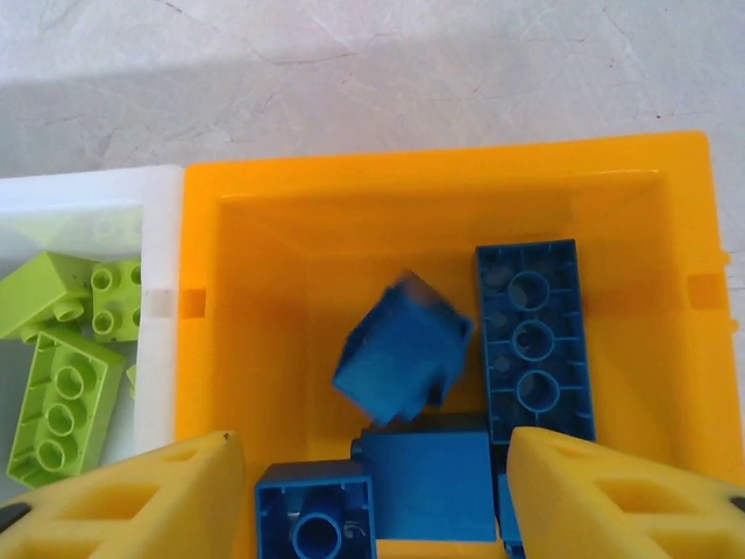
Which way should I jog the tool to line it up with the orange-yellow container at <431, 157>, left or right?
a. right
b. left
a
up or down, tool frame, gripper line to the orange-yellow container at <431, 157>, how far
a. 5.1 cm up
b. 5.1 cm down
a
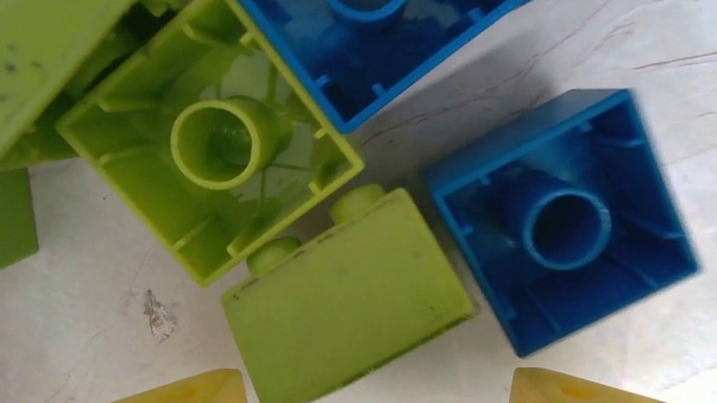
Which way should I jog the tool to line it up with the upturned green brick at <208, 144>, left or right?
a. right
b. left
b
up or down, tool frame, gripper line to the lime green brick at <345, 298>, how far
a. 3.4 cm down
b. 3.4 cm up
b
